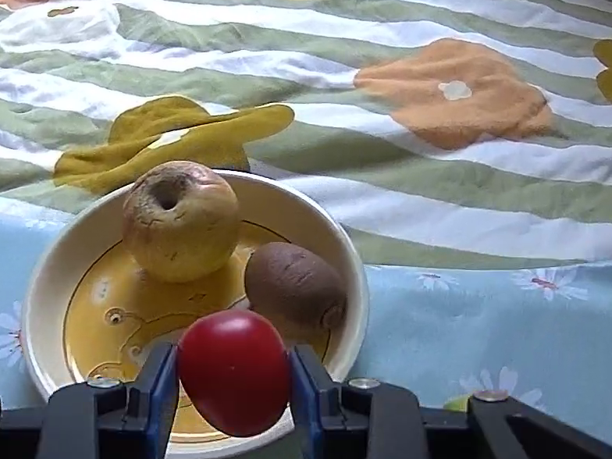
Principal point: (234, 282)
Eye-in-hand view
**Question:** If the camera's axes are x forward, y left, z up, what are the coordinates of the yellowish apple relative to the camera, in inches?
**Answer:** [12.8, 1.0, 0.2]

